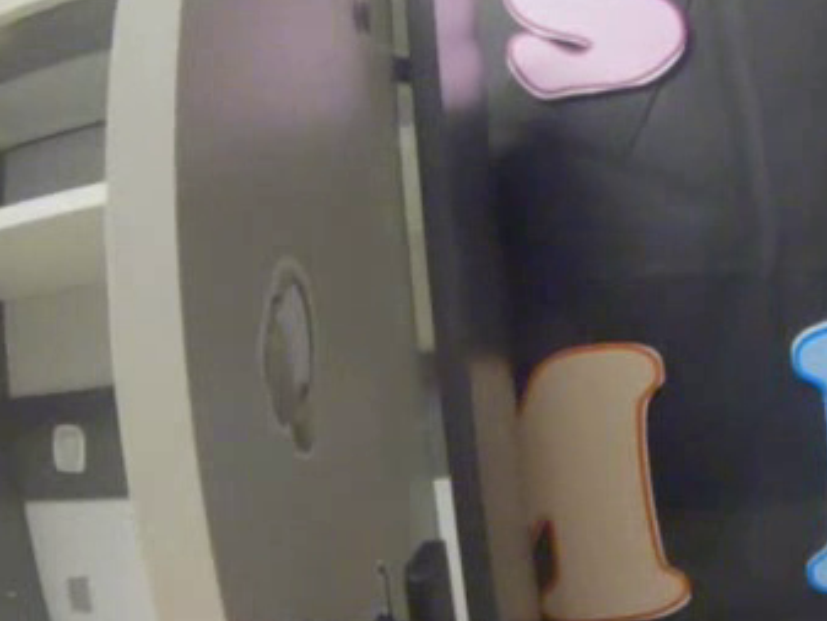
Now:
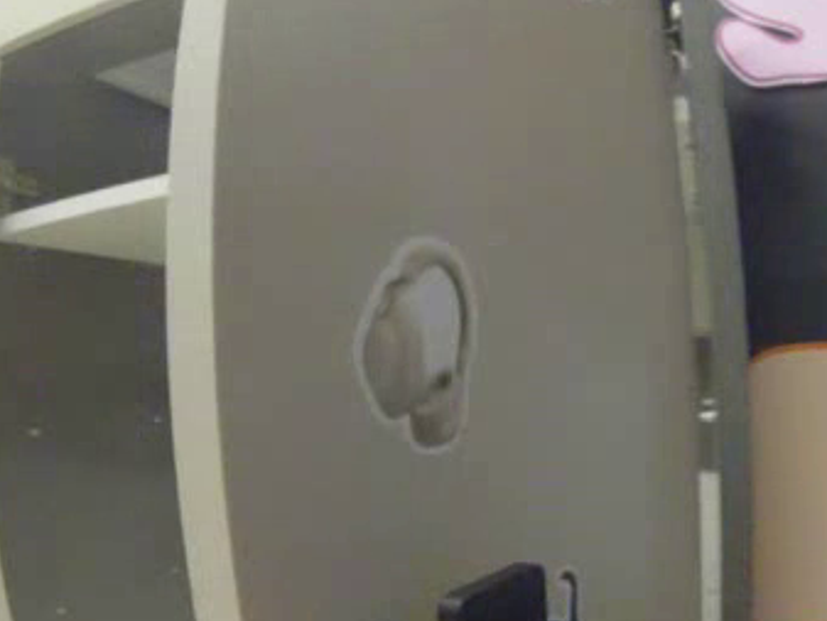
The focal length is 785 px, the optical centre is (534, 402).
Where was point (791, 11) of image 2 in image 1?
[581, 22]
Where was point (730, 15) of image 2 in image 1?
[521, 30]
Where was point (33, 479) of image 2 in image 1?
out of view
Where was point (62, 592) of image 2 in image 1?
out of view
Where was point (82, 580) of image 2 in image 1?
out of view
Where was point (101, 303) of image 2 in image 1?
out of view
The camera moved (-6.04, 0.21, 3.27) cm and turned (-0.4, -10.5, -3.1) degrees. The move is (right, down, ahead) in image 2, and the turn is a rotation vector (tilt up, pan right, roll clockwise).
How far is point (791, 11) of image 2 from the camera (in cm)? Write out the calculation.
In image 1: (581, 22)
Lens distortion: too large to triangulate
Depth ≈ 71.1 cm
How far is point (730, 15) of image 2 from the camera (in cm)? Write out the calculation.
In image 1: (521, 30)
Lens distortion: too large to triangulate
Depth ≈ 73.3 cm
